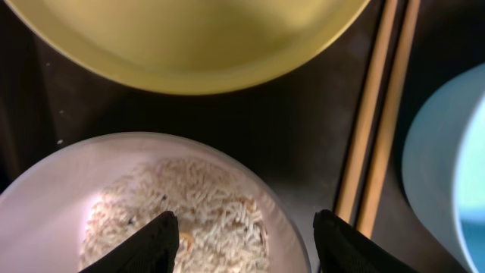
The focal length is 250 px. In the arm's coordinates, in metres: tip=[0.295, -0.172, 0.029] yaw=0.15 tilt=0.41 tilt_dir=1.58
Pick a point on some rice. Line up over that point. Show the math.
Rice: at (186, 186)
Where the gripper would land: (238, 199)
Offset right in the picture ≈ -0.027 m
Offset up in the picture ≈ 0.007 m
Picture right, in the arm's axes = (cos(yaw), sin(yaw)) = (cos(0.15), sin(0.15)) = (0.989, 0.149)
Picture up, in the arm's axes = (-sin(yaw), cos(yaw)) = (-0.149, 0.989)
Move = offset right × picture right + offset up × picture up = -0.027 × (0.989, 0.149) + 0.007 × (-0.149, 0.989) = (-0.028, 0.003) m
Target = tip + move = (0.295, -0.172) + (-0.028, 0.003) = (0.267, -0.169) m
Distance to move = √((-0.028)² + 0.003²) = 0.028 m
Lined up to begin with (within 0.02 m)? 0.028 ≥ 0.02, so no
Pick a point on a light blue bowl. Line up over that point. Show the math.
Light blue bowl: at (443, 156)
Where the gripper would land: (238, 199)
Offset right in the picture ≈ 0.076 m
Offset up in the picture ≈ 0.028 m
Picture right, in the arm's axes = (cos(yaw), sin(yaw)) = (cos(0.15), sin(0.15)) = (0.989, 0.149)
Picture up, in the arm's axes = (-sin(yaw), cos(yaw)) = (-0.149, 0.989)
Move = offset right × picture right + offset up × picture up = 0.076 × (0.989, 0.149) + 0.028 × (-0.149, 0.989) = (0.071, 0.039) m
Target = tip + move = (0.295, -0.172) + (0.071, 0.039) = (0.366, -0.133) m
Distance to move = √(0.071² + 0.039²) = 0.081 m
Lined up to begin with (within 0.02 m)? 0.081 ≥ 0.02, so no
